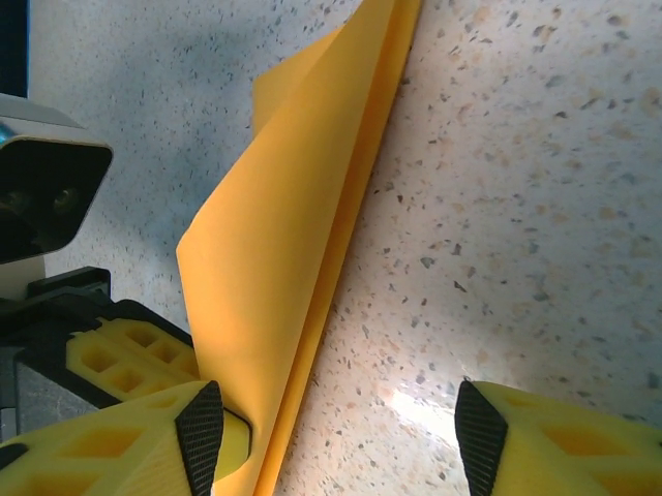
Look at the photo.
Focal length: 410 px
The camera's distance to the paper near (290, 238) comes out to 11.4 centimetres.
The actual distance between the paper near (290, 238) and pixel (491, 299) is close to 5.6 centimetres.
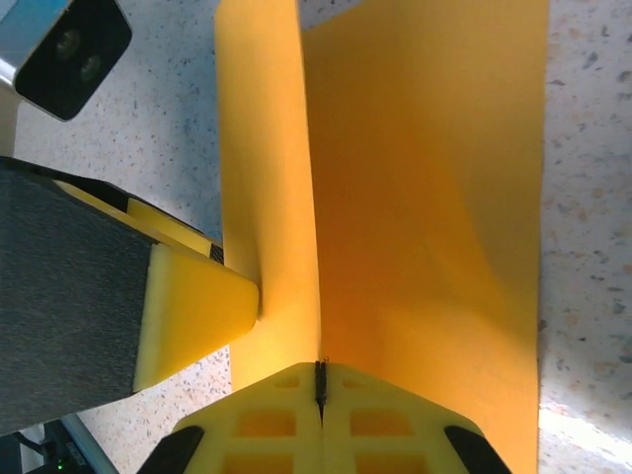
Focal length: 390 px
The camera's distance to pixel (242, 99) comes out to 13.9 centimetres.
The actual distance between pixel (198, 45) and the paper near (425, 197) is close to 14.3 centimetres.
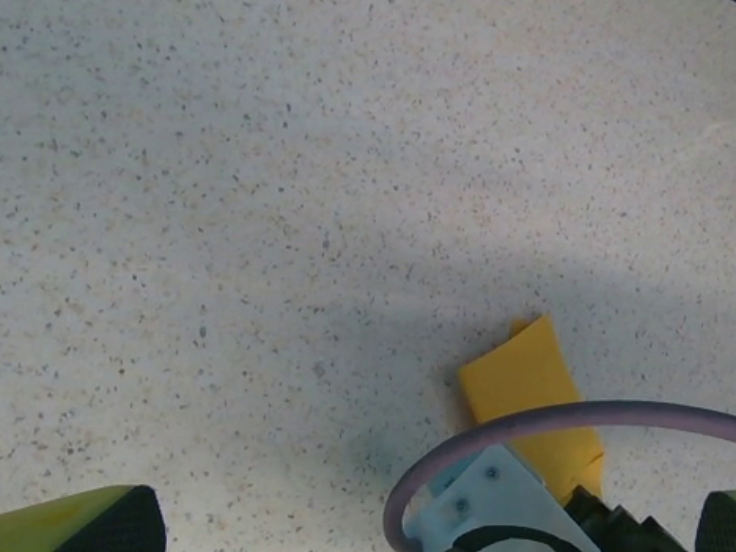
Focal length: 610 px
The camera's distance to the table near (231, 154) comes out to 34.6 centimetres.
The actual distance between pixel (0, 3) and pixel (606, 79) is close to 42.6 centimetres.
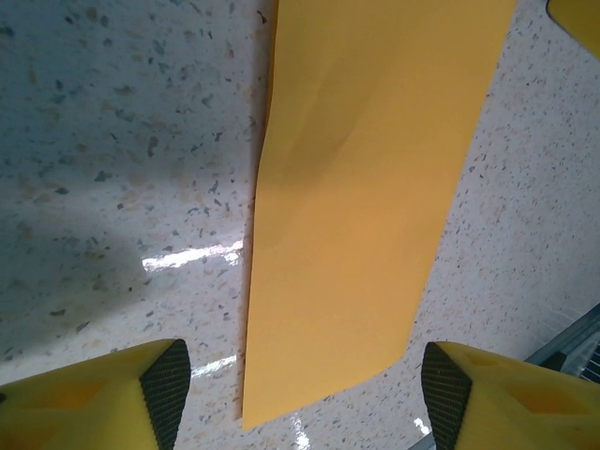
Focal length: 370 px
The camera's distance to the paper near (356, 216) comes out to 14.2 centimetres.
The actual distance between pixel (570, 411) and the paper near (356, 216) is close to 9.1 centimetres.
